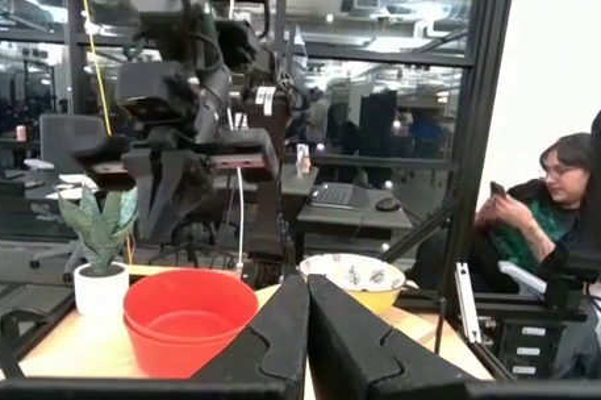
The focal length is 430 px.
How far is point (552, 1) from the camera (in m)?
2.20
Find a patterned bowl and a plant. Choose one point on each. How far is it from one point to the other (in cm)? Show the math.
Patterned bowl: pixel (364, 275), depth ≈ 53.3 cm
Plant: pixel (101, 226), depth ≈ 78.9 cm
Gap in the image plane ≈ 43.4 cm
Depth gap = 78.9 - 53.3 = 25.6 cm
Straight-line distance = sqrt(gap in the image plane^2 + depth gap^2) = sqrt(43.4^2 + 25.6^2) = 50.4 cm
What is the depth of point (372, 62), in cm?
348.0
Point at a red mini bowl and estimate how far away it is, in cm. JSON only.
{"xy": [190, 307], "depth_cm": 44.4}
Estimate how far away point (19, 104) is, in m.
3.64
